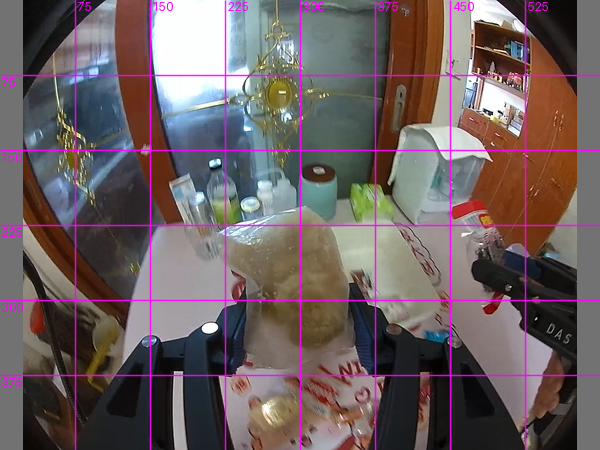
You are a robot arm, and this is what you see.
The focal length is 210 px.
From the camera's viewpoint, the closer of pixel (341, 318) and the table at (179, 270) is pixel (341, 318).
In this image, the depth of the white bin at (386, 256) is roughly 19.3 inches.
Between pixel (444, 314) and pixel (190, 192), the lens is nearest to pixel (444, 314).
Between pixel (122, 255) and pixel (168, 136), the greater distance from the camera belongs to pixel (122, 255).
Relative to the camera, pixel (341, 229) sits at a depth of 17.9 inches.
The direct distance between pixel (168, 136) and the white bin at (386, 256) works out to 24.7 inches.
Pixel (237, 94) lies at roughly 16.0 inches from the camera.
